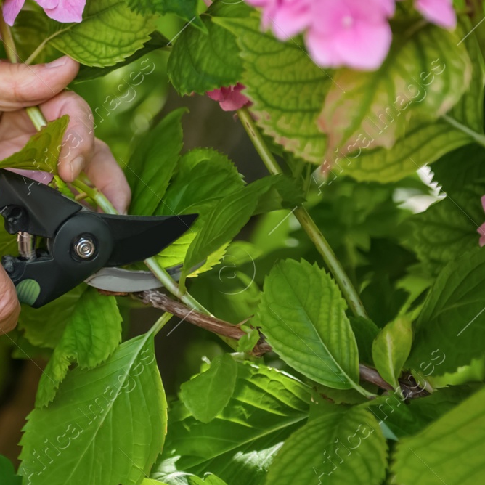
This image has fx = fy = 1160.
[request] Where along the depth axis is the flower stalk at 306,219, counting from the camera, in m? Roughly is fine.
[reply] 0.50 m
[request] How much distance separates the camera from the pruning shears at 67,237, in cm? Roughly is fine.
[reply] 48 cm
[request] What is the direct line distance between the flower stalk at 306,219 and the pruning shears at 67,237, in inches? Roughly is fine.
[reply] 4 in
